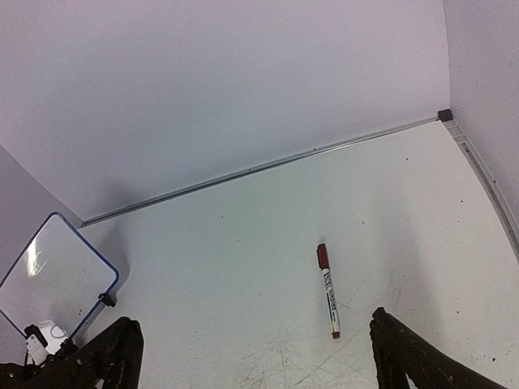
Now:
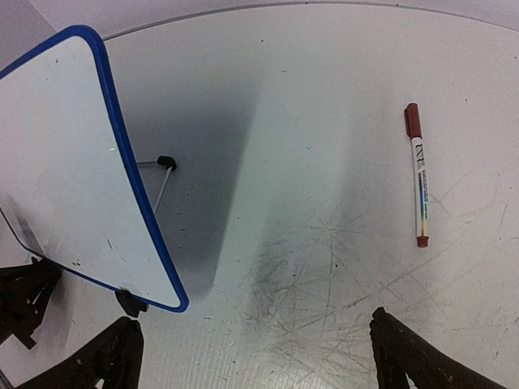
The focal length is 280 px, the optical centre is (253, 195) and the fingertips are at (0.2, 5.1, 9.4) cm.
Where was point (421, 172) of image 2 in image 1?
[328, 292]
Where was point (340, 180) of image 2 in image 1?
[281, 309]
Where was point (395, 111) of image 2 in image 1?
[311, 252]
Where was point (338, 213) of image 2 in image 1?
[282, 330]
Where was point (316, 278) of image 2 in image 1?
[275, 371]
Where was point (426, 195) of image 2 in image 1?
[334, 305]
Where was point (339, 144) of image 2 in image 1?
[277, 286]
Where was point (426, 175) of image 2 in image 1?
[334, 292]
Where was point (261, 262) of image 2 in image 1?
[242, 368]
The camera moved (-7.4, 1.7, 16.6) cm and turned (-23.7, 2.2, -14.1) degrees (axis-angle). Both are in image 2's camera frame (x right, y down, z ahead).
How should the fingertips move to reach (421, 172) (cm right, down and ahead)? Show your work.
Match in image 1: (328, 292)
Lens distortion: too large to triangulate
Depth: about 21.4 cm
Right of the camera: about 14.7 cm
Down from the camera: about -2.1 cm
Offset = (right, down, depth) - fingertips = (14.7, -2.1, 21.4) - (0.2, 5.1, 9.4) = (14.5, -7.2, 12.0) cm
Between the fingers? no
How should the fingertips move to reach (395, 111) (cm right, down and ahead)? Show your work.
Match in image 1: (311, 252)
Lens distortion: too large to triangulate
Depth: about 24.9 cm
Right of the camera: about 14.3 cm
Down from the camera: about -8.5 cm
Offset = (right, down, depth) - fingertips = (14.3, -8.5, 24.9) - (0.2, 5.1, 9.4) = (14.1, -13.6, 15.5) cm
Between the fingers? no
